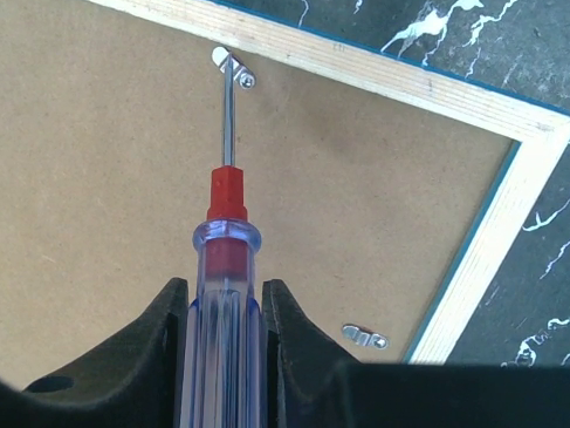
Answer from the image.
From where the picture was taken, the screwdriver at pixel (225, 260) is about 139 mm away.
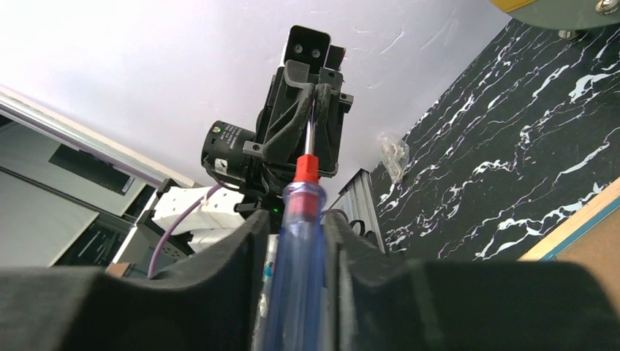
From where the picture was taken, the small label at pixel (232, 136) is about 334 mm away.
